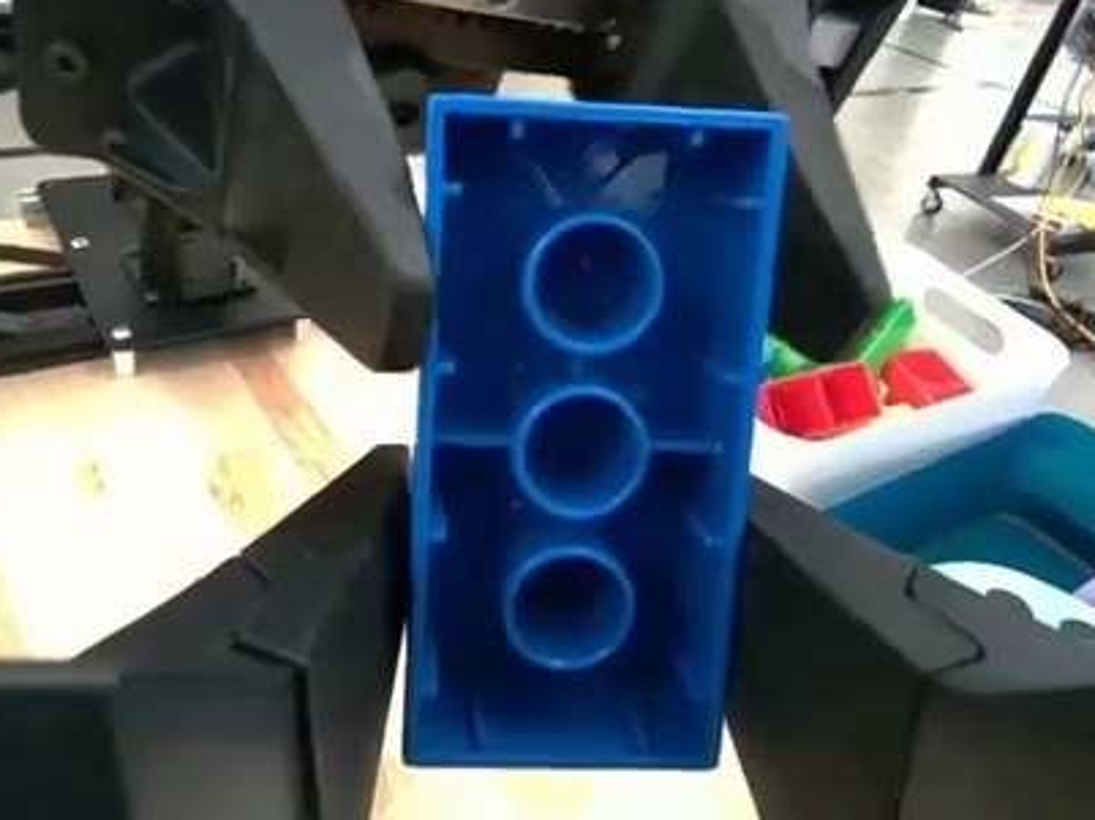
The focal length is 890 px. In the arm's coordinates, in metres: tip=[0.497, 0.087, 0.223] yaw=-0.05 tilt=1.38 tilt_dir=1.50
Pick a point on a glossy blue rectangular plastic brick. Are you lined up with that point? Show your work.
Glossy blue rectangular plastic brick: at (586, 538)
Spot straight below the gripper: (549, 483)
Offset right in the image: about 0.002 m
Offset up in the image: about -0.018 m
Image right, in the arm's axes = (cos(yaw), sin(yaw)) = (cos(-0.05), sin(-0.05)) = (0.999, -0.050)
Image up, in the arm's axes = (-sin(yaw), cos(yaw)) = (0.050, 0.999)
Move = offset right * image right + offset up * image up = 0.002 * (0.999, -0.050) + (-0.018) * (0.050, 0.999) = (0.001, -0.018) m
New position = tip + move = (0.497, 0.087) + (0.001, -0.018) = (0.498, 0.069) m
Length of the move = sqrt(0.001^2 + (-0.018)^2) = 0.018 m
Lined up (within 0.02 m)? 0.018 < 0.02, so yes
